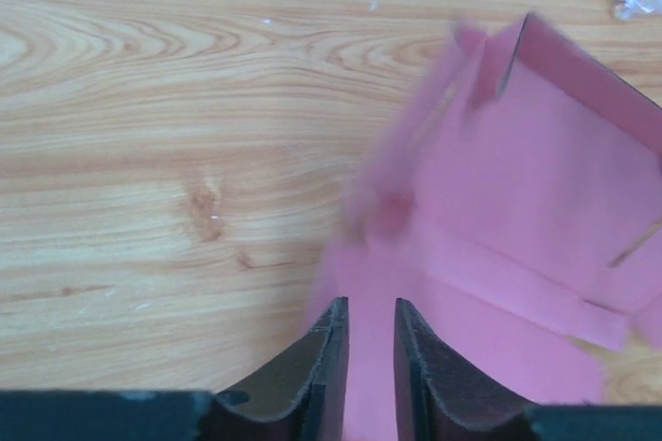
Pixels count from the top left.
The distance from the fingertips to the pink sheet located at 538,239 is 110 mm.
